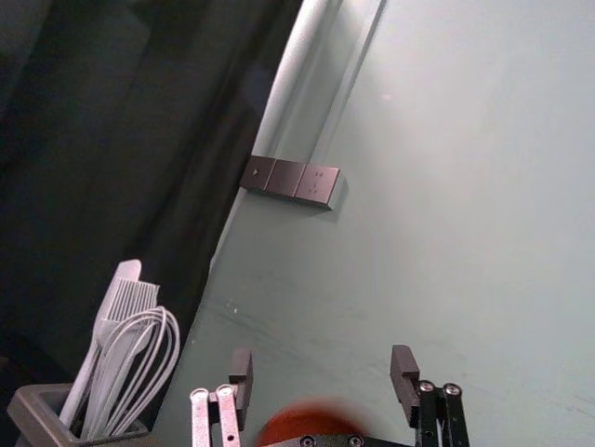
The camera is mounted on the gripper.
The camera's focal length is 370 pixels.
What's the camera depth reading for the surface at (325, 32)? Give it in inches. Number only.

38.9

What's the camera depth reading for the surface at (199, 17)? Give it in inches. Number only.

32.0

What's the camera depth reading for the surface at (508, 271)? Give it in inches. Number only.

24.5

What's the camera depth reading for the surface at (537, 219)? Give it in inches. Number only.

24.6

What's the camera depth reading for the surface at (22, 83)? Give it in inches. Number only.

24.5

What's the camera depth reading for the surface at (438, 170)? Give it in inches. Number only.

28.8

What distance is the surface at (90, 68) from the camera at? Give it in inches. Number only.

27.1

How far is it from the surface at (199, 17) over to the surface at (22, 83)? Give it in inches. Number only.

15.2

